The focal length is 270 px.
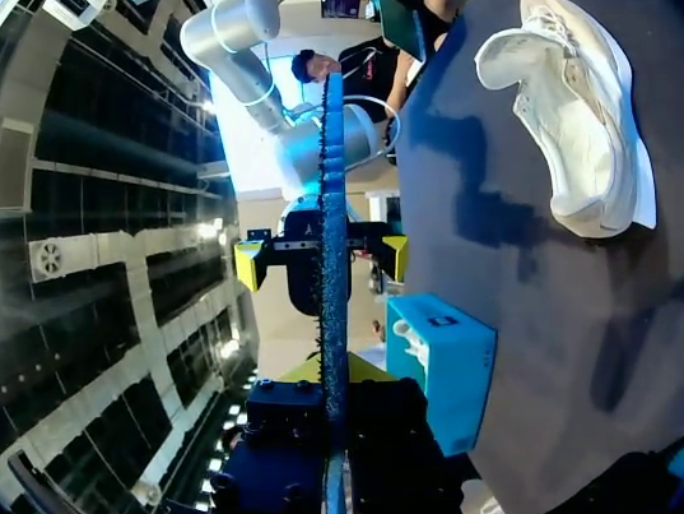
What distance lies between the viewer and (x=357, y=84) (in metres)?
1.254

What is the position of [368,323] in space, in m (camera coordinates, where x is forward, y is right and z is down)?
(2.698, 0.274, 0.679)

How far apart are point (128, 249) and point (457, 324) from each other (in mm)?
4670

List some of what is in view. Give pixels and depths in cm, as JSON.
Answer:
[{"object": "blue brush", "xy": [333, 320], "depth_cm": 7.2}]

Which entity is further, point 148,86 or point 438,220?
point 148,86

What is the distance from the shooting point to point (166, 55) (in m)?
3.375

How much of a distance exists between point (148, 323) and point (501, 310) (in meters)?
4.978

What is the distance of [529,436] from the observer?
27.8cm

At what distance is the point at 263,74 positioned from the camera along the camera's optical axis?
0.407 meters

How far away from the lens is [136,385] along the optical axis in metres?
3.088

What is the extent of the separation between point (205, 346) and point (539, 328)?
20.451 ft

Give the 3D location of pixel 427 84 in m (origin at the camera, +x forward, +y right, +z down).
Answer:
(0.611, 0.239, -0.475)

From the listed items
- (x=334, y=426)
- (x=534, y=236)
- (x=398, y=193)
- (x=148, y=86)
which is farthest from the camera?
(x=148, y=86)

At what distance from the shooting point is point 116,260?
3.096 m

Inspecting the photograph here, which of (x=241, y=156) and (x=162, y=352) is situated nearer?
(x=241, y=156)

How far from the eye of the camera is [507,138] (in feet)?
1.127

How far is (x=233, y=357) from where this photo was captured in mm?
6358

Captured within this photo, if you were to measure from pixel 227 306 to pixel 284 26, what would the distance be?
5973 mm
